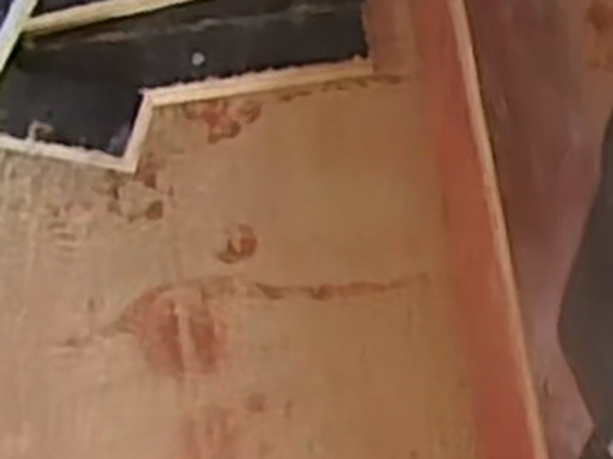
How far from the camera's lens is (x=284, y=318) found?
0.511 meters

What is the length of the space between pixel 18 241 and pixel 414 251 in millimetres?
176

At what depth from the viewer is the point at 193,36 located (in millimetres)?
558

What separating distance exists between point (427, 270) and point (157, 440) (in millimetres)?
138

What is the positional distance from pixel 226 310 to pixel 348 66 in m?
0.133

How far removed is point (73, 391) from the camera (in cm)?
50.7

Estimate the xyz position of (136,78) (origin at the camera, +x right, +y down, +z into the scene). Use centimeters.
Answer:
(-7.6, -6.9, 55.1)

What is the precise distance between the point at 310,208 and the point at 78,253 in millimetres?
104

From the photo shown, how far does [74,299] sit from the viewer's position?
1.716 ft

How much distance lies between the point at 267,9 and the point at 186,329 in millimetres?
163

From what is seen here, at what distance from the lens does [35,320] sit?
52.0 centimetres

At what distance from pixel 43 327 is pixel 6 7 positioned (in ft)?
0.473

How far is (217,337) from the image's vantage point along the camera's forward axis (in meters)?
0.510

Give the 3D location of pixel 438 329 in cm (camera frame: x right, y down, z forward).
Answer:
(5.7, 4.3, 50.3)

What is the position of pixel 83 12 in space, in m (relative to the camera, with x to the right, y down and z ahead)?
(-0.101, -0.099, 0.559)

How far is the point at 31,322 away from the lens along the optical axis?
0.520m

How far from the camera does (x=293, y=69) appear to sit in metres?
0.558

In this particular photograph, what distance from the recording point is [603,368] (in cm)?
29.5
